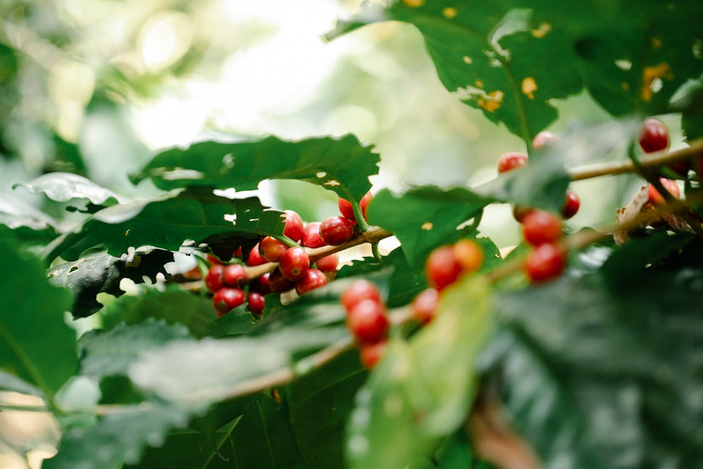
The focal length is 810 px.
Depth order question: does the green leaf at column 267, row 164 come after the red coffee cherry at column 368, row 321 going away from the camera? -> Yep.
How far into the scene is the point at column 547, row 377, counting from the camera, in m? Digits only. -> 0.249
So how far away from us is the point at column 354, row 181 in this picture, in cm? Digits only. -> 36.7
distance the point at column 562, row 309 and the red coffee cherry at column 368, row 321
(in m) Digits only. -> 0.062
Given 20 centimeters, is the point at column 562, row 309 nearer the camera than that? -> Nope.
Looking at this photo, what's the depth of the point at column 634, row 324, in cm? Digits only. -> 25.2
